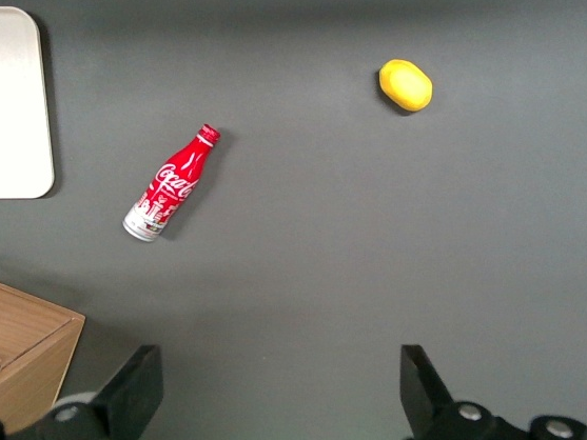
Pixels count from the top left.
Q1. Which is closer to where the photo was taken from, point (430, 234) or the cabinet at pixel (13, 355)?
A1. the cabinet at pixel (13, 355)

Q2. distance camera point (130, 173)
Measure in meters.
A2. 0.617 meters

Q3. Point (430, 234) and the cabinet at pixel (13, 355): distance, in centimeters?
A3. 59.9 centimeters

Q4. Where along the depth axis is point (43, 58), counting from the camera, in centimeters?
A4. 58.7 centimeters

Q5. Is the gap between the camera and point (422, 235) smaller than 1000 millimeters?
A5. yes

